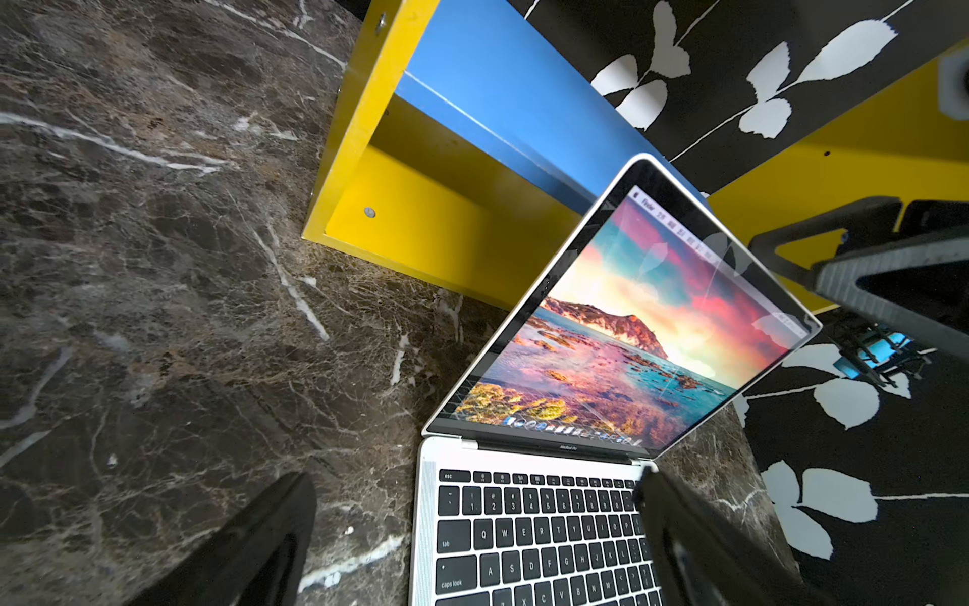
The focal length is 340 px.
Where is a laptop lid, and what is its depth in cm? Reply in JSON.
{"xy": [654, 318], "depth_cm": 21.3}
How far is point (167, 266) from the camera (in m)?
0.192
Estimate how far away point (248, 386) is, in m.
0.193
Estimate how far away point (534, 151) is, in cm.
20.5
